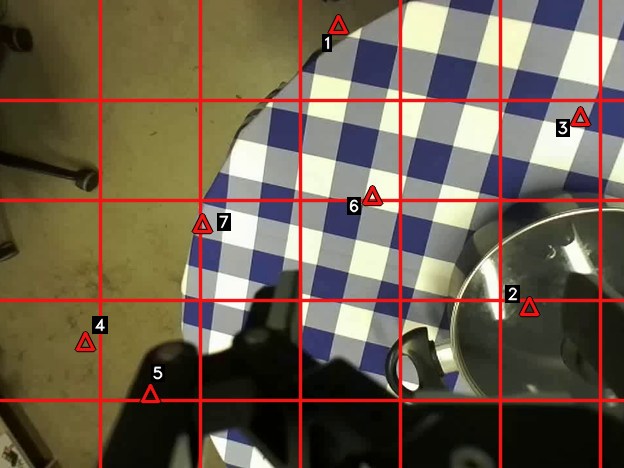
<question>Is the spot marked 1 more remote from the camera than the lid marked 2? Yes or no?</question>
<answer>Yes.</answer>
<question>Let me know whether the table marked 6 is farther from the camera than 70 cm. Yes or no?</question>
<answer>No.</answer>
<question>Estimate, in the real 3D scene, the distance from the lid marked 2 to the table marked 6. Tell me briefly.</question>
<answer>21.6 cm or so.</answer>
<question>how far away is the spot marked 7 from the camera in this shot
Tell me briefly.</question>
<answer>Roughly 60.6 cm from the viewpoint.</answer>
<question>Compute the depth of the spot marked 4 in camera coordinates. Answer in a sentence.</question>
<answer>It's about 175.7 cm away.</answer>
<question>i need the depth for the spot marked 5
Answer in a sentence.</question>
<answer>The camera is 9.7 cm from the spot marked 5.</answer>
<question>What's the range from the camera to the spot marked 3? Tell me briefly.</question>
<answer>46.7 cm or so.</answer>
